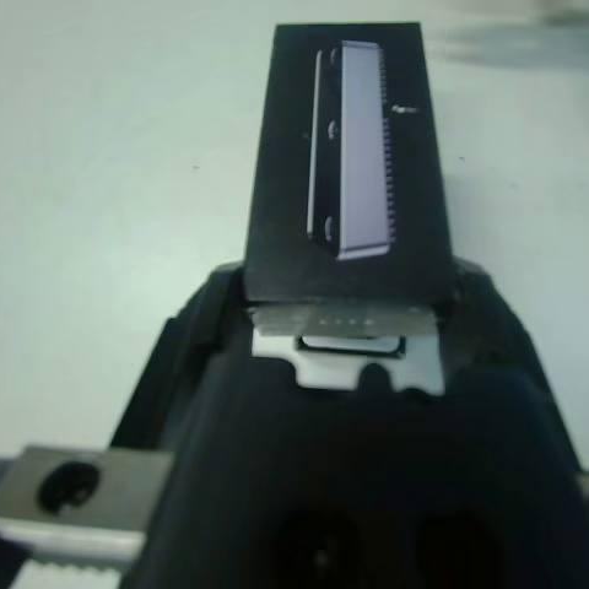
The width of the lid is 2 in.
